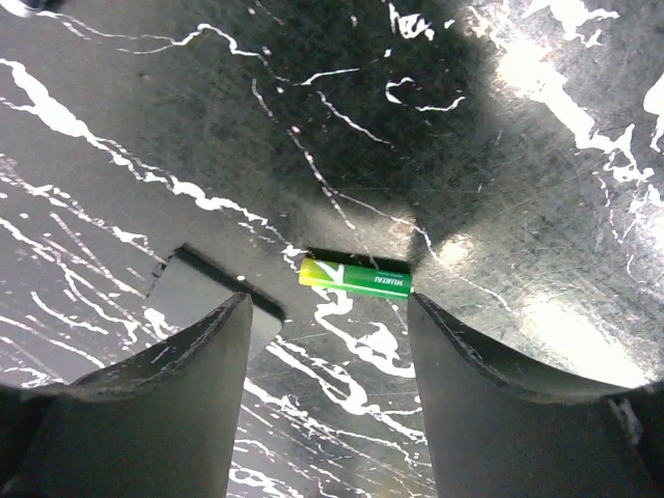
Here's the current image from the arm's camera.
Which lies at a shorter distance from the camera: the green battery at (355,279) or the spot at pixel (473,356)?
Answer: spot at pixel (473,356)
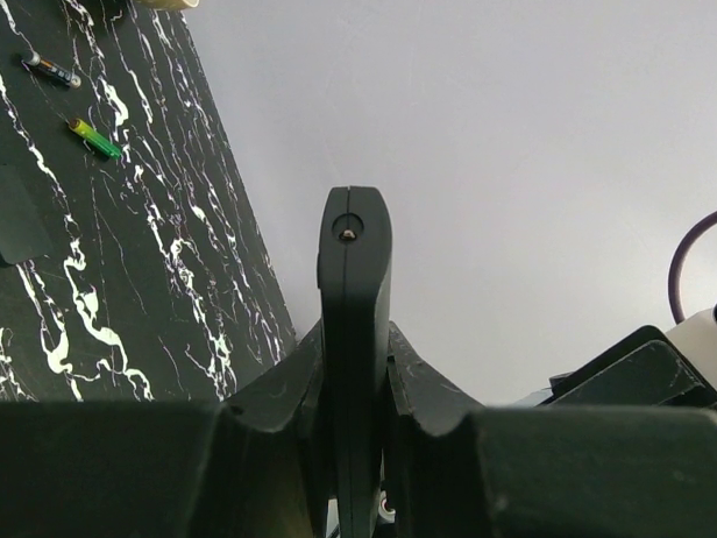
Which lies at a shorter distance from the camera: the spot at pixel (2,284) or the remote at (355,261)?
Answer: remote at (355,261)
